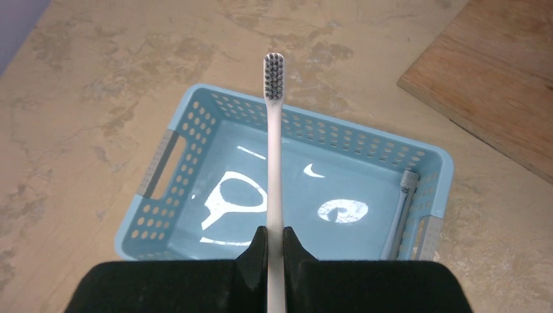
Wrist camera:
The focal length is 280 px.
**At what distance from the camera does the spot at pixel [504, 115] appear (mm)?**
It's about 333 millimetres away.

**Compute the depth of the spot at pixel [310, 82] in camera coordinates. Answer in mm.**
404 millimetres.

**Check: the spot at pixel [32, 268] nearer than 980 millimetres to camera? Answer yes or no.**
Yes

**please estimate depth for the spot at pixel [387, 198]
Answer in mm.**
Close to 339 millimetres.

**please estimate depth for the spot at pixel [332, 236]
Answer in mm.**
It's about 337 millimetres away.

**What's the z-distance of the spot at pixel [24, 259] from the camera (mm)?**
The camera is 402 millimetres from the spot at pixel [24, 259].

